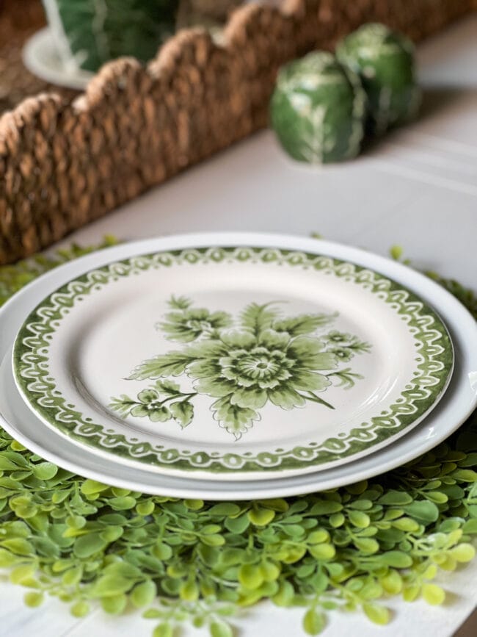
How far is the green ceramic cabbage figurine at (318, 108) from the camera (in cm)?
80.5
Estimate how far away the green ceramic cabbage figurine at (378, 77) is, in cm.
86.5
